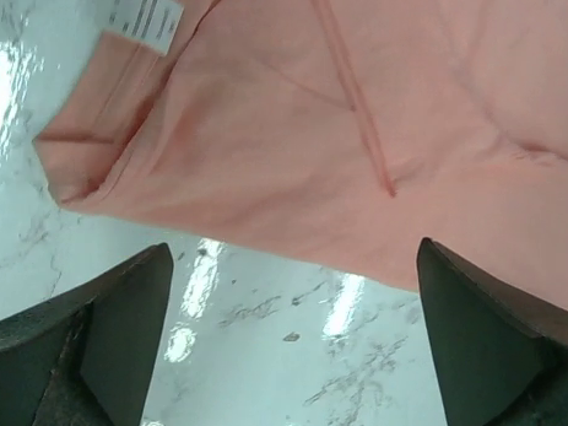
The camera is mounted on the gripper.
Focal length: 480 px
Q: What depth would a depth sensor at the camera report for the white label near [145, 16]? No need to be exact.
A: ~23 cm
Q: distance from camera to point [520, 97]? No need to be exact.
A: ~32 cm
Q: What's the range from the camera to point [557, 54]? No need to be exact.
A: ~32 cm
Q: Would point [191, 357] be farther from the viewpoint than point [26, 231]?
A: Yes
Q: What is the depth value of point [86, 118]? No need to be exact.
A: ~23 cm
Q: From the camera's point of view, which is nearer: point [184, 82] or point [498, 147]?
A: Point [184, 82]
